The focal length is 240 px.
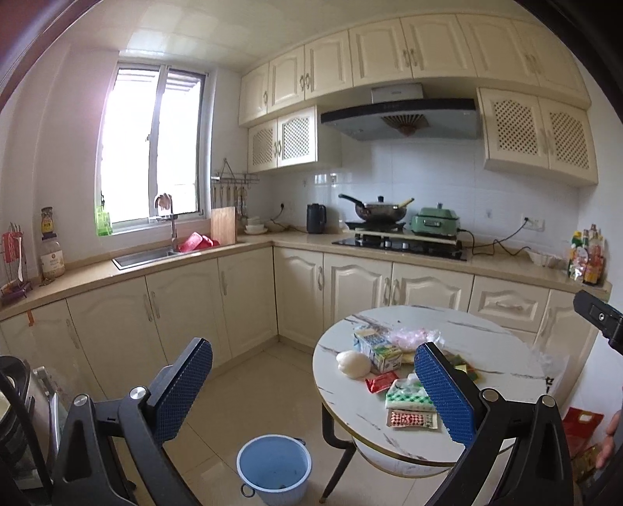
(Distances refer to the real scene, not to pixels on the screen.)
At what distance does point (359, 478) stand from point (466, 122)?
5.961 ft

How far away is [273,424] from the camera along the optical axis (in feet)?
3.510

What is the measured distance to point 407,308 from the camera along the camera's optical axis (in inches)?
27.32

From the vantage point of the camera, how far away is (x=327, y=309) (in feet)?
5.104

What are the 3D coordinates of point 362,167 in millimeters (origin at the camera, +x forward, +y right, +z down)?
(1804, 373, -841)

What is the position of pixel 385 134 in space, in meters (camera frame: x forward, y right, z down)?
(1.525, 0.499, -0.993)

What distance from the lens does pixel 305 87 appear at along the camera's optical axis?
4.792 ft

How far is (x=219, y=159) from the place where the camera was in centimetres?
184.5

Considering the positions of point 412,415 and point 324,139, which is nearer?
point 412,415

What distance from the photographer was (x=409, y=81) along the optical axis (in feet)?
3.477

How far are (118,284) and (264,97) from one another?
1816mm

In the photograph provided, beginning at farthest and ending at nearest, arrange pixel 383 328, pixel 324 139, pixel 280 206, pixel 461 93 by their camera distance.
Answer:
1. pixel 280 206
2. pixel 324 139
3. pixel 461 93
4. pixel 383 328

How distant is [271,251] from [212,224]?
20.16 inches

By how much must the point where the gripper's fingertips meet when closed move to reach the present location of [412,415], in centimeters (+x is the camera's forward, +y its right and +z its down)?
(17.5, 14.3, 17.0)

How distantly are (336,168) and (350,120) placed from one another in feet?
2.073

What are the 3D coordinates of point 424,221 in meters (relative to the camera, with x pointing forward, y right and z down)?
(1.183, 0.562, -0.274)

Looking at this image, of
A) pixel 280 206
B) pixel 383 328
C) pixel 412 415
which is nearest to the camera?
pixel 412 415

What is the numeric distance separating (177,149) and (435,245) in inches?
80.28

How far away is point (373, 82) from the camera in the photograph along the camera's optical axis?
1168mm

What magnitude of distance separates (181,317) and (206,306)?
174mm

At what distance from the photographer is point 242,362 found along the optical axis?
1.584 m

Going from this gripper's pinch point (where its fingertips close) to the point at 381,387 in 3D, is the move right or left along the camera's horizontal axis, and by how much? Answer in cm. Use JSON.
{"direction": "right", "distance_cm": 11.0}

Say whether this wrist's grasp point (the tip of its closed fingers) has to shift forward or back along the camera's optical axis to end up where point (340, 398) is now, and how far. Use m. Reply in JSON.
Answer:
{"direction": "forward", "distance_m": 0.218}

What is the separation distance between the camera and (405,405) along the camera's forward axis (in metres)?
0.324

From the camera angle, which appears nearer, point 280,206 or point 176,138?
point 176,138

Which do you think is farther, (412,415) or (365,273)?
(365,273)

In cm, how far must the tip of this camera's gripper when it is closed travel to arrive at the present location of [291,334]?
172.5
